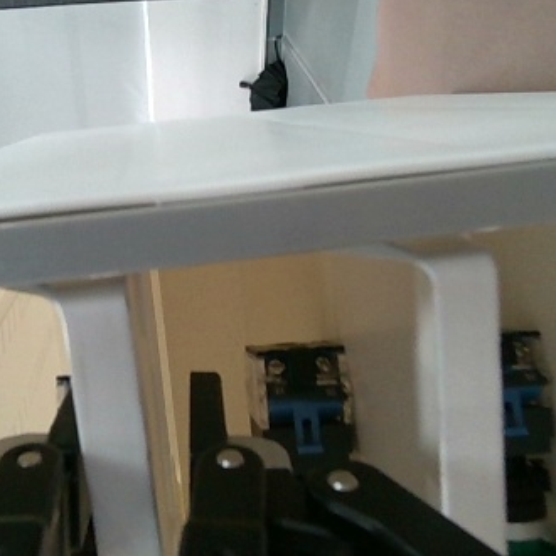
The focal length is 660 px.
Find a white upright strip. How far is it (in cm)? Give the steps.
Location: (106, 432)
Endpoints: (79, 439), (146, 428)
Span in the image = √((146 - 79)² + (439 - 428)²) = 68 px
Actual span ≈ 1.2 cm
Distance from the camera = focal length · actual span / span in the image = 660 · 1.2 / 68 = 11.6 cm
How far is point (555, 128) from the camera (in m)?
0.145
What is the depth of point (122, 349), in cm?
11.6
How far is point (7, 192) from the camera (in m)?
0.129
